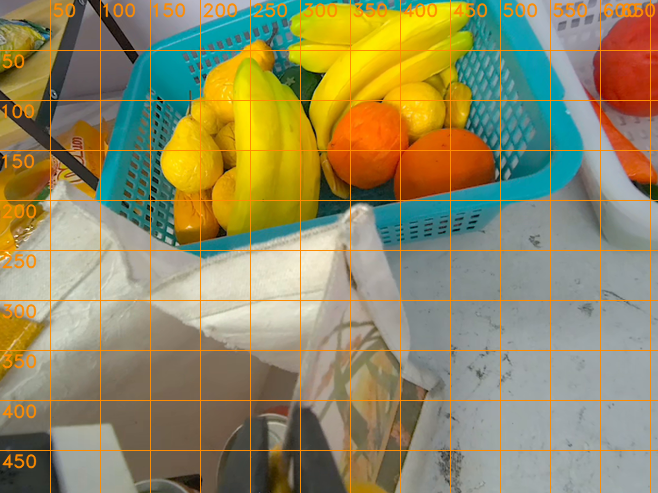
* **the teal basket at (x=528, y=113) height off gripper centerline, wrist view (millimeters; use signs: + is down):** -24
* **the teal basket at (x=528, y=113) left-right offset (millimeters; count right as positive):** 169
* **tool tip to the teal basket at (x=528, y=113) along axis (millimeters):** 193
